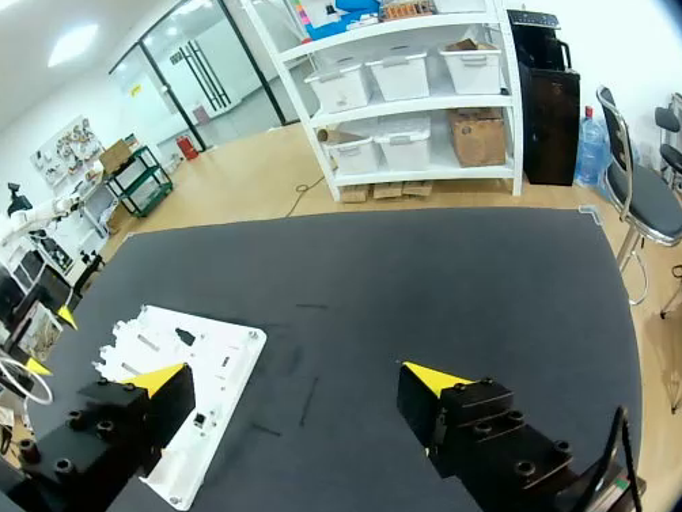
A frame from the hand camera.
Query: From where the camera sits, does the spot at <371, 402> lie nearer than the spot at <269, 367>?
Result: Yes.
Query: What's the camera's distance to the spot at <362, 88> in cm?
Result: 124.5
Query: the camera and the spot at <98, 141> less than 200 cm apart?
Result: No.
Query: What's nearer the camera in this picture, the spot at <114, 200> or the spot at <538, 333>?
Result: spot at <538, 333>
